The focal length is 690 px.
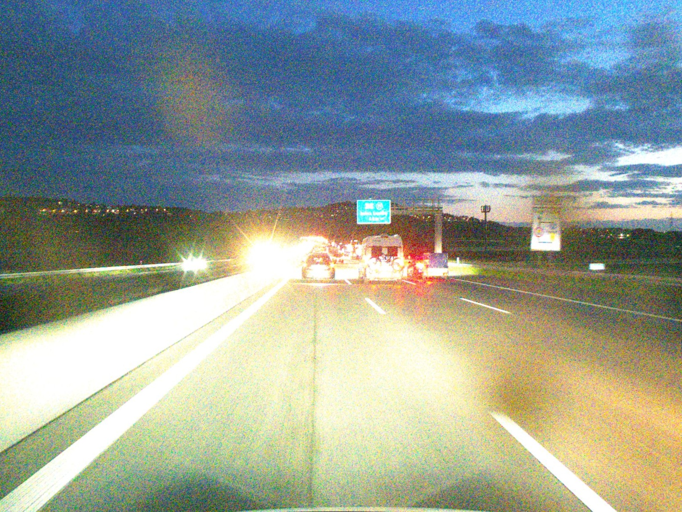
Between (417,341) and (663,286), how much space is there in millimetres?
18672

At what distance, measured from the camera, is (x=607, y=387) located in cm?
831

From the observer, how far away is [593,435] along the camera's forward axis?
19.8 feet

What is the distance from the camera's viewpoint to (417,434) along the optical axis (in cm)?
592

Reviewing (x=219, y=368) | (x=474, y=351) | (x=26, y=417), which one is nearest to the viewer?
(x=26, y=417)

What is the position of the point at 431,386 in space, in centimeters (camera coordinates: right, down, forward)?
(107, 147, 817)

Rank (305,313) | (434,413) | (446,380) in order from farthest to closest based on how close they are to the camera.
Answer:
(305,313) → (446,380) → (434,413)

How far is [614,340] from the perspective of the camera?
1292 cm

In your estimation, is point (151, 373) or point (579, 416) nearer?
point (579, 416)

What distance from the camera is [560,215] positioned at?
1864 inches

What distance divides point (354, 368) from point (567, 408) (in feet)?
10.4

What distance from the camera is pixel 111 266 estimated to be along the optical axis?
256ft

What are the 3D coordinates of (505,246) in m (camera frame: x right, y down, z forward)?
(10.87, -0.61, 45.56)

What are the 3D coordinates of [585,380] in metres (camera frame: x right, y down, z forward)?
(3.09, 1.49, 8.73)

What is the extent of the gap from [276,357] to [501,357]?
3426 millimetres

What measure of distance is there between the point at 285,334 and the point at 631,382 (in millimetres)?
6583

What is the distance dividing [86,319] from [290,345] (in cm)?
459

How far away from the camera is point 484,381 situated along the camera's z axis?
8.54 m

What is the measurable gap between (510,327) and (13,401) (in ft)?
37.3

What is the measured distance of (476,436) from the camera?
234 inches

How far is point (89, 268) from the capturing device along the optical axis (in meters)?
71.4

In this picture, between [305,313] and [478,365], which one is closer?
[478,365]
